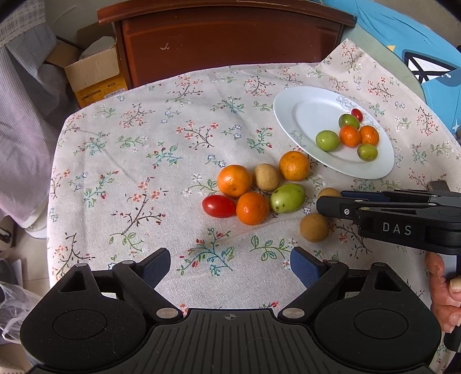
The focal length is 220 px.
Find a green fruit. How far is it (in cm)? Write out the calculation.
Position in the image: (288, 198)
Opposite edges: (285, 184), (290, 212)
Size in the image = sqrt((290 - 285)^2 + (212 - 184)^2) = 28 px
Actual size ≈ 2.7 cm
Depth = focal length * actual size / size in the image = 220 * 2.7 / 28 = 21.2 cm
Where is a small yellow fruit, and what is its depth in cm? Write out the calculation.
Position in the image: (266, 175)
Opposite edges: (265, 163), (267, 191)
Size in the image = sqrt((267 - 265)^2 + (191 - 163)^2) = 28 px
Actual size ≈ 2.8 cm
Depth = focal length * actual size / size in the image = 220 * 2.8 / 28 = 22.0 cm
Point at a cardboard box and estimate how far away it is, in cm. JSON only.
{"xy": [95, 78], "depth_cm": 34.7}
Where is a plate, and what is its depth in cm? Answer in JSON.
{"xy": [304, 110], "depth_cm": 30.0}
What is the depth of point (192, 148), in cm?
25.0
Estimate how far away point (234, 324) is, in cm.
5.4
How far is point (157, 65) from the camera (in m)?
0.295
